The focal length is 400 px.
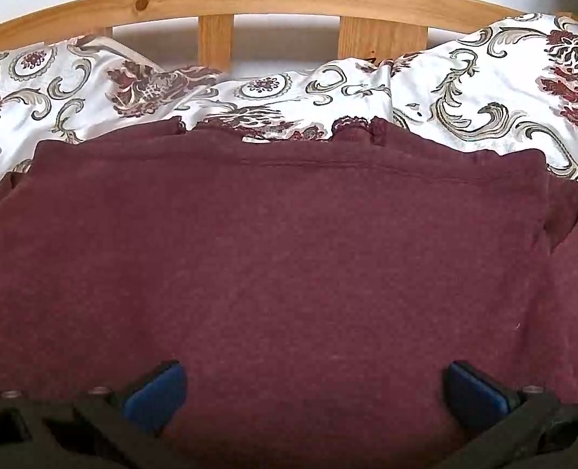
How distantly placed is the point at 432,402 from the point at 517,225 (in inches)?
4.80

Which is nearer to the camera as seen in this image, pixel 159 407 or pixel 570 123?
pixel 159 407

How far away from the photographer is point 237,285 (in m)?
0.192

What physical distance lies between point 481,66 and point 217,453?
1.330ft

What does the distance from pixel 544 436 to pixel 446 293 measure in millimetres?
114

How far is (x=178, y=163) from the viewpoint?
287 mm

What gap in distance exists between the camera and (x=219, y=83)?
46.9cm

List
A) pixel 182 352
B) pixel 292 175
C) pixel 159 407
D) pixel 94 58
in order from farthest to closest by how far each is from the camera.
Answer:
pixel 94 58 > pixel 292 175 > pixel 182 352 > pixel 159 407

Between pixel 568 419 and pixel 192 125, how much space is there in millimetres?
357

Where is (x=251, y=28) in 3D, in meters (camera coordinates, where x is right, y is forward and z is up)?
(-0.055, 0.508, 0.286)

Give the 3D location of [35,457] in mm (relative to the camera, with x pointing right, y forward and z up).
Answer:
(-47, 54, -38)

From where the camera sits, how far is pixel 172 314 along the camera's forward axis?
0.176 metres

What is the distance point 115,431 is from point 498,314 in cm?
16.1

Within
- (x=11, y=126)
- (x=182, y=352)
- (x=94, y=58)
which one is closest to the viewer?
(x=182, y=352)

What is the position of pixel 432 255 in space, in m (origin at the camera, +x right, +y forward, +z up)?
(0.074, 0.201, -0.010)

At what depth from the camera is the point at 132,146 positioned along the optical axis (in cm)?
31.5

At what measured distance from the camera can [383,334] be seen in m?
0.163

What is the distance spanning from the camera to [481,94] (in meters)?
0.324

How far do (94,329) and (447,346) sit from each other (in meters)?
0.154

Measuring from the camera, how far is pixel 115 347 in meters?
0.155

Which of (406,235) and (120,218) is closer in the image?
(406,235)

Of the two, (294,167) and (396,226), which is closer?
(396,226)

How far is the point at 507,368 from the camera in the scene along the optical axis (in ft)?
0.457
